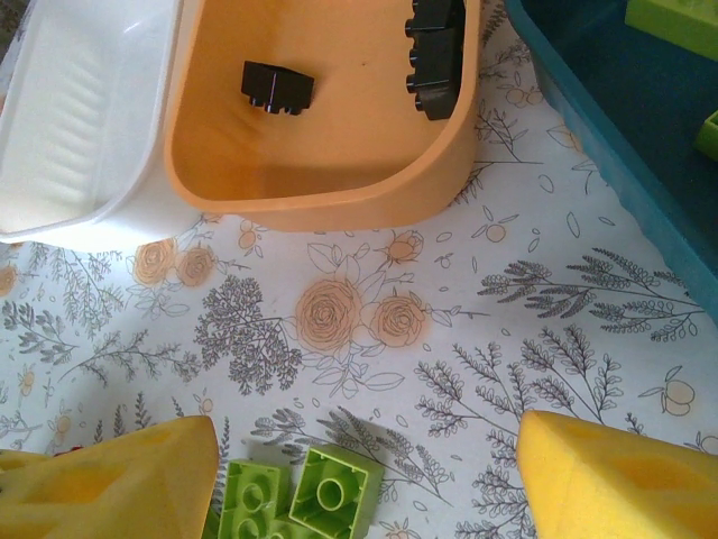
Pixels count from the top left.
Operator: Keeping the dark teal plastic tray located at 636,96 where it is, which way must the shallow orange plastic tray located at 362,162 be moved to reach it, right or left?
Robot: right
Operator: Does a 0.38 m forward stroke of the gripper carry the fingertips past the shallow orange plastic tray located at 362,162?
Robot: yes
